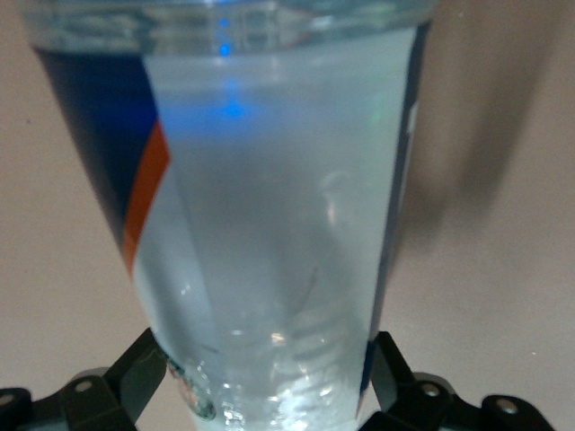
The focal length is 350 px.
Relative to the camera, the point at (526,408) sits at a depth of 10 cm.
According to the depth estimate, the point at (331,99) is 9 cm from the camera.
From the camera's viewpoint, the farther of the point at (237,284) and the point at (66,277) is the point at (66,277).
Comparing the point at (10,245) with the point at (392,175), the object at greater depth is the point at (10,245).
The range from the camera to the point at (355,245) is 12 cm.
